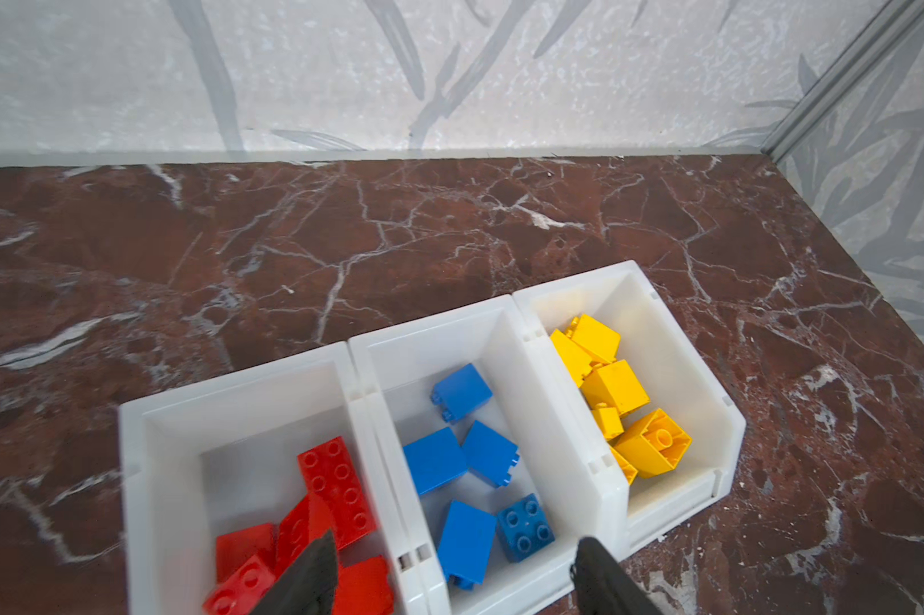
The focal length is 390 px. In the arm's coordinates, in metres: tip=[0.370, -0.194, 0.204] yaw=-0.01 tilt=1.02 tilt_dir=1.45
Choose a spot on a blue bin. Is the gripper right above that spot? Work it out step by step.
Blue bin: at (424, 344)
Where the gripper would land: (409, 578)
Error right in the image ≈ 0.005 m
Error up in the image ≈ 0.134 m
Image right, in the arm's axes = (cos(yaw), sin(yaw)) = (cos(-0.01), sin(-0.01)) = (1.000, -0.010)
Image up, in the arm's axes = (-sin(yaw), cos(yaw)) = (0.010, 1.000)
Move = error right × image right + error up × image up = 0.005 × (1.000, -0.010) + 0.134 × (0.010, 1.000) = (0.006, 0.134) m
New position = tip + move = (0.370, -0.194) + (0.006, 0.134) = (0.376, -0.060) m
Distance to move = √(0.006² + 0.134²) = 0.134 m
Lined up (within 0.02 m)? 0.134 ≥ 0.02, so no
